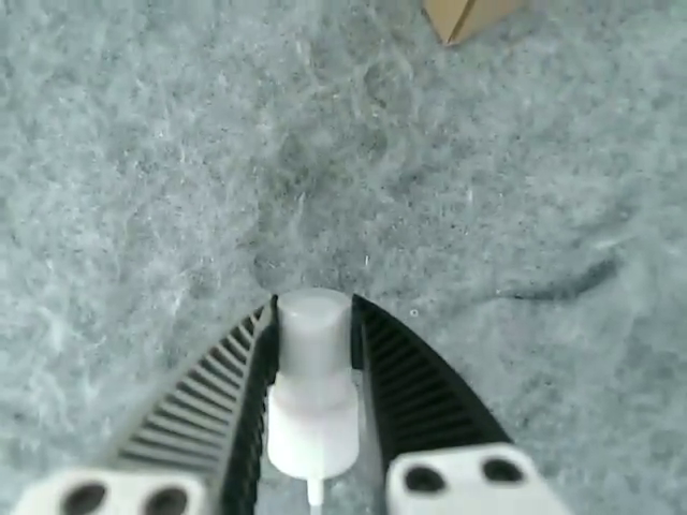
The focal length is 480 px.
Estimate how far from the lens pixel 130,435 is. Use centimeters. Don't use digits.

Eight centimetres.

Estimate how far from the lens pixel 173,101 is. Use centimeters. Don't use digits.

Seventeen centimetres.

Estimate how far from the lens pixel 383,266 is. Use centimeters. Don't use digits.

Seventeen centimetres.

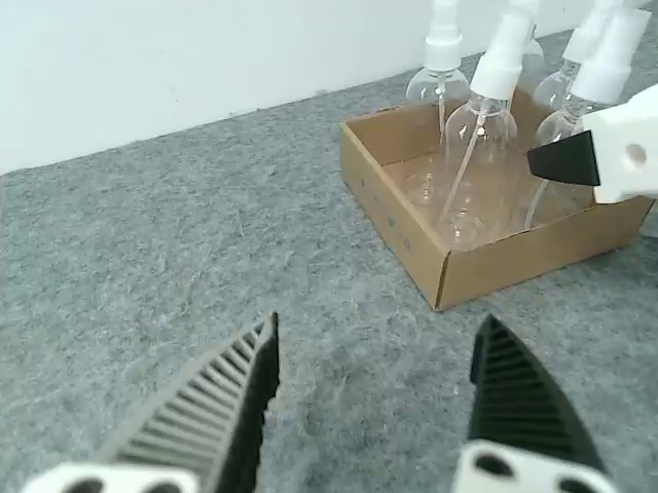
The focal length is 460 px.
Estimate how far from the lens pixel 36,445 is. Use centimeters. Don't use digits.

Twenty-two centimetres.

Estimate how far from the lens pixel 303,408 is. Use centimeters. Don't use digits.

Twenty-three centimetres.

Estimate how far from the lens pixel 440,390 is. Use centimeters. Don't use digits.

Twenty-three centimetres.

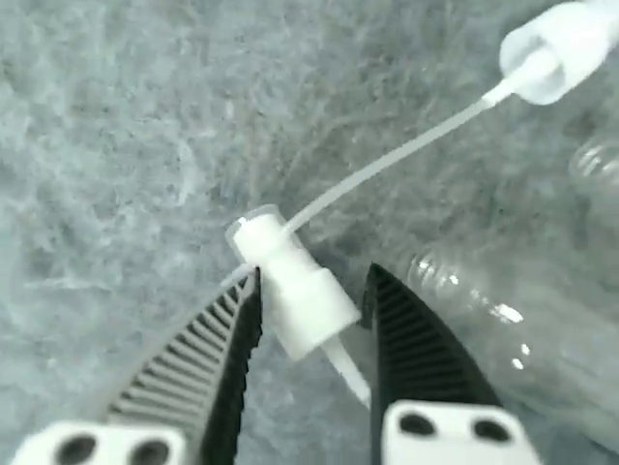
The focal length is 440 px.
Estimate how far from the lens pixel 197,174 is. Use centimeters. Don't use digits.

Thirteen centimetres.

Estimate how far from the lens the grey worktop at pixel 117,145 is. Use centimeters. Don't use digits.

Thirteen centimetres.

Estimate how far from the lens pixel 230,75 is. Use centimeters. Don't use digits.

Twelve centimetres.

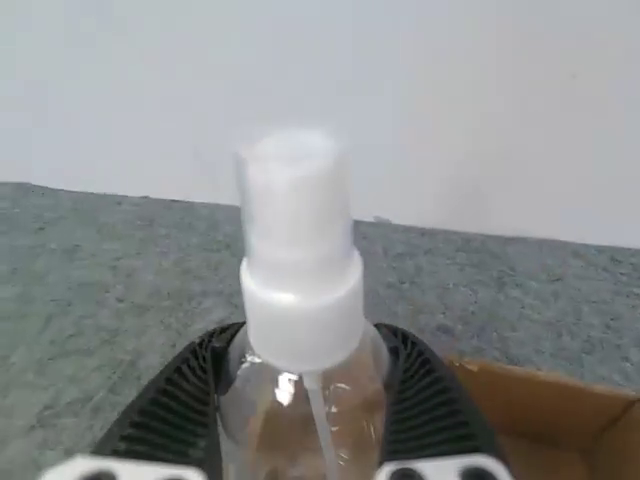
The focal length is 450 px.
Estimate how far from the lens the capped bottle at pixel 275,420 is. Use centimeters. Don't use digits.

Ten centimetres.

Estimate how far from the lens pixel 203,433 is. Use centimeters. Don't use digits.

Nine centimetres.

Estimate how far from the lens pixel 29,461 is. Use centimeters. Don't use digits.

Twenty-three centimetres.

